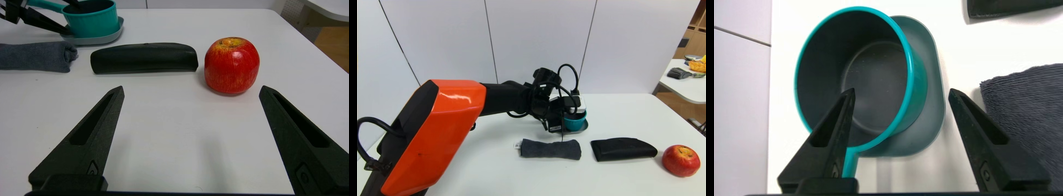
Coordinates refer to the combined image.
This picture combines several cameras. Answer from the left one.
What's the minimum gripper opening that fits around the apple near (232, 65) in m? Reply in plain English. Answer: I'd put it at 0.074 metres.
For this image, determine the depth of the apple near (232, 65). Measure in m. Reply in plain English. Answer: Close to 0.230 metres.
